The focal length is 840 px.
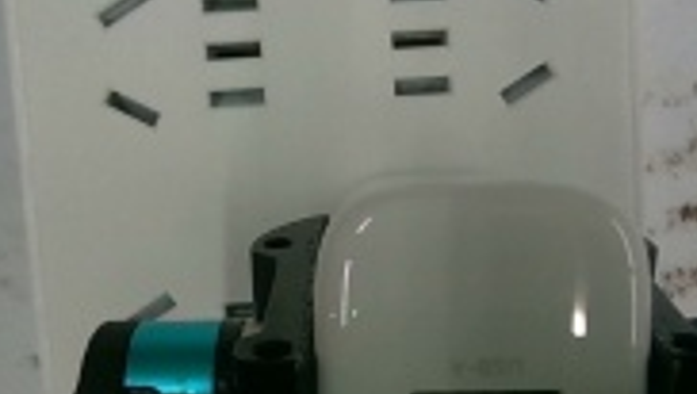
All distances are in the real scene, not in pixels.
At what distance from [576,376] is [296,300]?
28 mm

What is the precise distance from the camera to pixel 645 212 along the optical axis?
144mm

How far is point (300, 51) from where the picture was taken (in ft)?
0.374

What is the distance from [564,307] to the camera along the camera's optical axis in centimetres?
7.7

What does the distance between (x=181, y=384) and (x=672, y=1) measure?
0.106m

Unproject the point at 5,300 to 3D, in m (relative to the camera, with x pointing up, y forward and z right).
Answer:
(-0.018, 0.144, -0.059)

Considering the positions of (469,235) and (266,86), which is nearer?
(469,235)

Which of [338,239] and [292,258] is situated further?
[292,258]

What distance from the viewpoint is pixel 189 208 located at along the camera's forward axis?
0.115 m

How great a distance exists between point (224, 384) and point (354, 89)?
0.048 metres

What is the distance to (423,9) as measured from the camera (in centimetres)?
11.4

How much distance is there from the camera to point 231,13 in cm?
11.4

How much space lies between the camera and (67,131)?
11.5 centimetres

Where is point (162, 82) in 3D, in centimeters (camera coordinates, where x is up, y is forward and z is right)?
(1.5, 11.4, -2.5)

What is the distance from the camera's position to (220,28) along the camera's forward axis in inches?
4.48

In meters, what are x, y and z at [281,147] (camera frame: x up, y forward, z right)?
(0.007, 0.115, -0.009)

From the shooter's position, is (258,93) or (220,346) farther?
(258,93)

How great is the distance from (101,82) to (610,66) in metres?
0.069

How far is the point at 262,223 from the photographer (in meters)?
0.115
